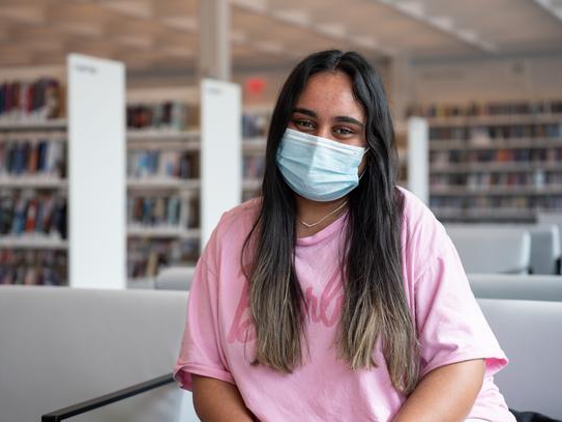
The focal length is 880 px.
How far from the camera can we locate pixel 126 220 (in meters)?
6.81

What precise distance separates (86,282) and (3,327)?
283cm

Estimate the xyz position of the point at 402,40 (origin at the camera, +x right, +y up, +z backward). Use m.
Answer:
(1.91, 2.67, -13.94)

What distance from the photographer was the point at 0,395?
259 cm

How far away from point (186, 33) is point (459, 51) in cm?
472

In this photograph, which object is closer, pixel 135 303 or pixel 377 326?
pixel 377 326

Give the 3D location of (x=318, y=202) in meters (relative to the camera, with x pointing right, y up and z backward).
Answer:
(0.08, 0.02, -1.88)

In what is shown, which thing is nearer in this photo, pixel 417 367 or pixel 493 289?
pixel 417 367

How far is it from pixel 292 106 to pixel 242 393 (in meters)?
0.59

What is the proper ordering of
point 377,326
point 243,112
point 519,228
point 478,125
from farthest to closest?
point 478,125 > point 243,112 > point 519,228 > point 377,326

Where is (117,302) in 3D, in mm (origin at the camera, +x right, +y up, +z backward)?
(-476, -265, -2566)

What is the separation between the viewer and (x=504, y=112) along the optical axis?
13442mm

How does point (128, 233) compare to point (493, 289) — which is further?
point (128, 233)

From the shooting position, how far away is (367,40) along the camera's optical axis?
13.7 metres

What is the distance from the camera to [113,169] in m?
5.65

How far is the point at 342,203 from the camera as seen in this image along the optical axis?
1.88 m

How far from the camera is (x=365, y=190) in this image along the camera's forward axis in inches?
72.6

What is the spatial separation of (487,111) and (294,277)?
1223 centimetres

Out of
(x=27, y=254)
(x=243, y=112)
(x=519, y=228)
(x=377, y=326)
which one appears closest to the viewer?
(x=377, y=326)

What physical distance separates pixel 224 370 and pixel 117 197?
3.97 meters

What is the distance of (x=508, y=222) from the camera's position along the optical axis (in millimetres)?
13584

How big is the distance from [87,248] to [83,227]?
0.13 metres

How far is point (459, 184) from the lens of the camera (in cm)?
1372
